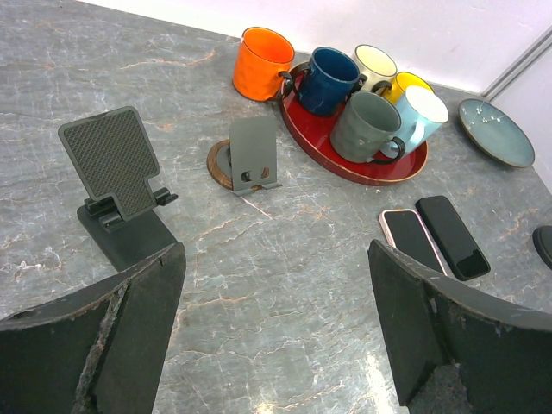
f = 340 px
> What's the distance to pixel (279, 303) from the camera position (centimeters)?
40.5
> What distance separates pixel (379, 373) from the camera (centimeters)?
40.1
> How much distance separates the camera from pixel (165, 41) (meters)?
0.582
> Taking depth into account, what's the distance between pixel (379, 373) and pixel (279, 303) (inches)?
5.7
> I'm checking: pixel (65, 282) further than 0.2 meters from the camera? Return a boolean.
true
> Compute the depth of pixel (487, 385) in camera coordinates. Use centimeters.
6.6
